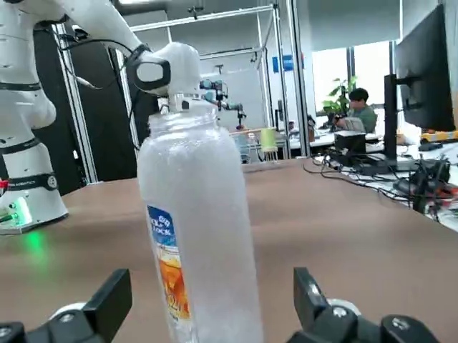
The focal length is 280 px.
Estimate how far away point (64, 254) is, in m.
0.59
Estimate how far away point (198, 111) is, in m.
0.21
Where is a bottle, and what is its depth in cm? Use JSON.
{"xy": [191, 180], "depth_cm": 20.3}
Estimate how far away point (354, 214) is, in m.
0.60
